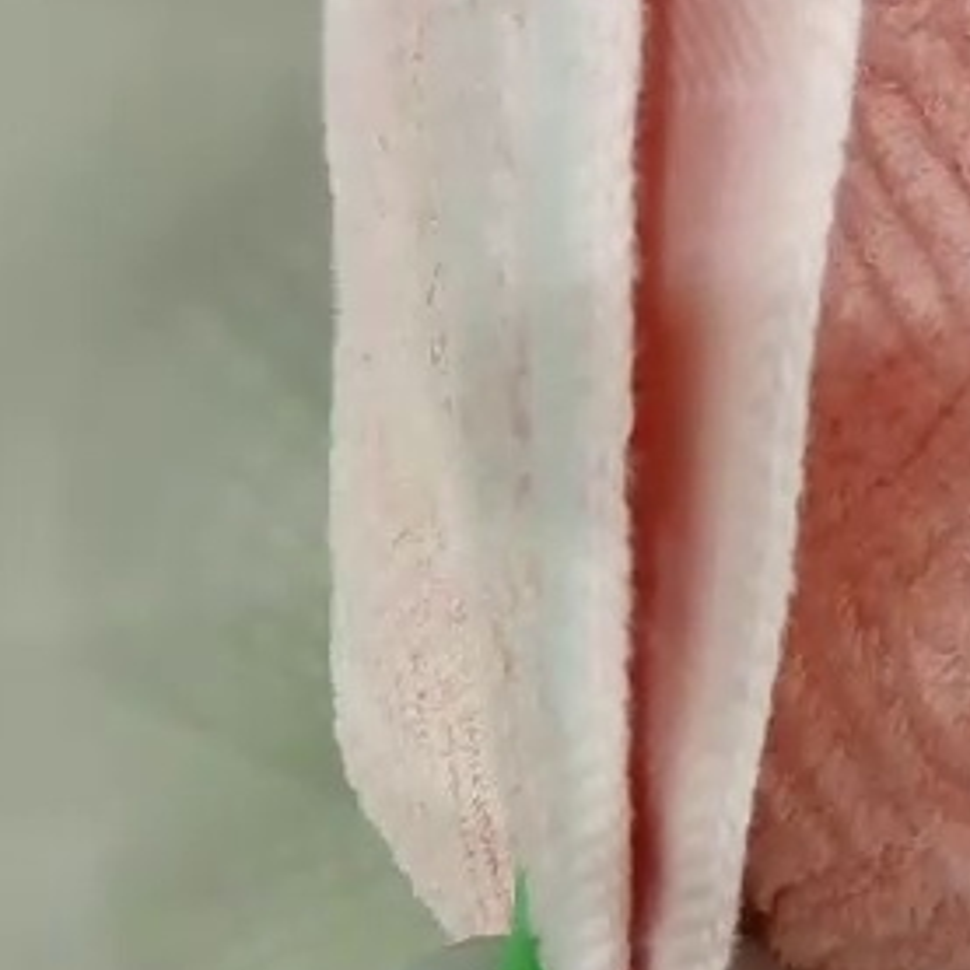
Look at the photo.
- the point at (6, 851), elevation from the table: 0 mm.
